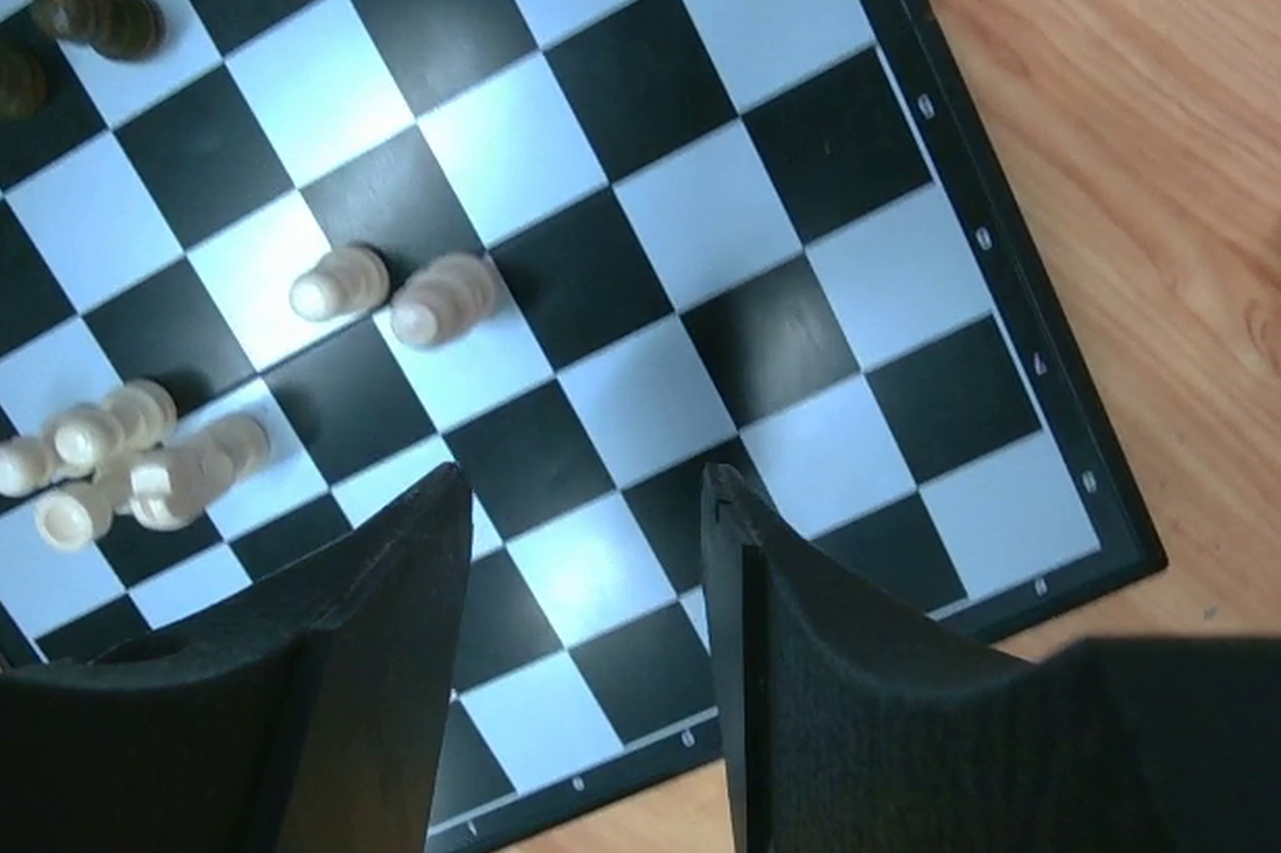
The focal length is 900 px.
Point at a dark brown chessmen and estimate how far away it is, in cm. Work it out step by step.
Position in the image: (111, 19)
Edges: (33, 16), (163, 29)
Size in pixels = sqrt((163 - 33)^2 + (29 - 16)^2) = 131 px
Actual size: about 2.6 cm
Distance from the camera = focal length * actual size / size in pixels = 900 * 2.6 / 131 = 17.9 cm
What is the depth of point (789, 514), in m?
0.213
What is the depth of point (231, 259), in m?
0.206
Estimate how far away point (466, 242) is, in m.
0.202
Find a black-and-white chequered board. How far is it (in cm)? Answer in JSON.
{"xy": [599, 75], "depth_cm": 19.3}
